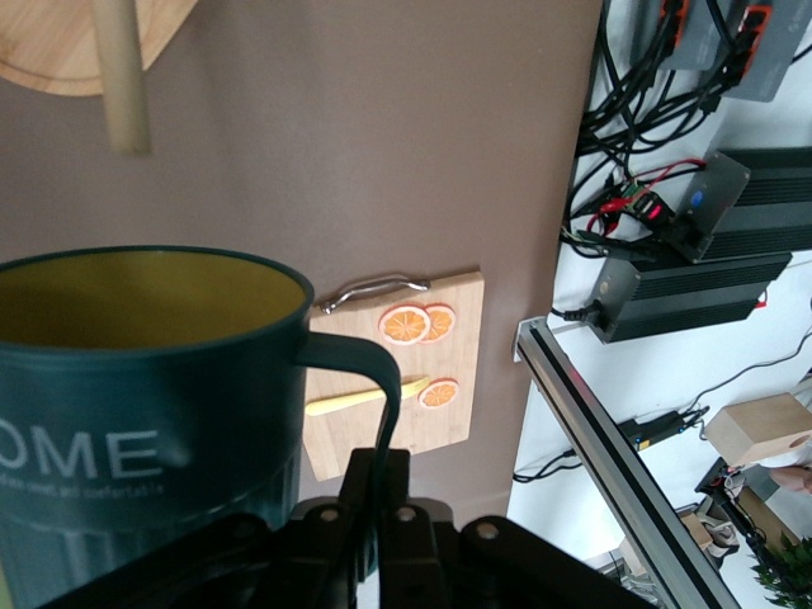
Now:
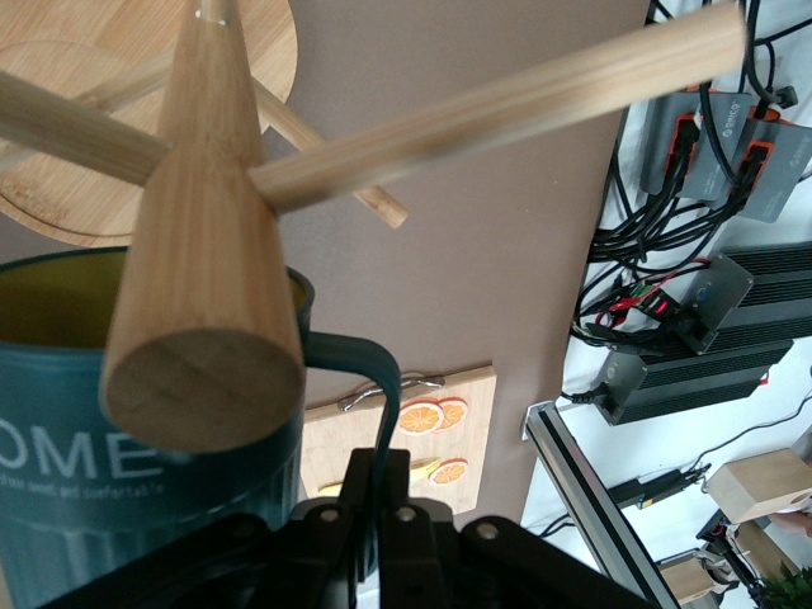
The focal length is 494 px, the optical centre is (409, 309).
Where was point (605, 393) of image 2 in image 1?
[598, 310]
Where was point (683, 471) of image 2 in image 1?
[680, 412]
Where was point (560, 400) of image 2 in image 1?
[551, 317]
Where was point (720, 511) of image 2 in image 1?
[719, 460]
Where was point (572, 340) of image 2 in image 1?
[563, 248]
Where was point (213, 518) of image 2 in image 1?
on the gripper
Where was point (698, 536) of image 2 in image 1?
[697, 489]
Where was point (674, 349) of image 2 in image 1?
[667, 257]
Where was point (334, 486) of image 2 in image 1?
[320, 401]
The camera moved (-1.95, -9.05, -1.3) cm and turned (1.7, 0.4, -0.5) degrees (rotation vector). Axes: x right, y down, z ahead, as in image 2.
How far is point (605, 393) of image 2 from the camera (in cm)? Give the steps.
Match in image 1: (598, 310)
Lens distortion: small
Corrected for the turn = (598, 310) rotated by (-1.7, -0.4, 0.5) degrees = (594, 326)
Disparity in y = 326 - 393 = -67 px
Pixels from centre = 326 - 309 = 17 px
Depth = (focal length * move down - pixels from centre * move ahead) / disparity = (494 * (-9.05) - 17 * (-1.3)) / (-67) = (-4470.7 - (-22.1)) / (-67) = -4448.6 / (-67) = 66.4 cm
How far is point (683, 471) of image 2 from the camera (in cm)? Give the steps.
Match in image 1: (680, 412)
Lens distortion: small
Corrected for the turn = (680, 412) rotated by (-1.7, -0.4, 0.5) degrees = (676, 429)
Disparity in y = 429 - 471 = -42 px
Pixels from centre = 429 - 309 = 120 px
Depth = (focal length * move down - pixels from centre * move ahead) / disparity = (494 * (-9.05) - 120 * (-1.3)) / (-42) = (-4470.7 - (-156)) / (-42) = -4314.7 / (-42) = 102.7 cm
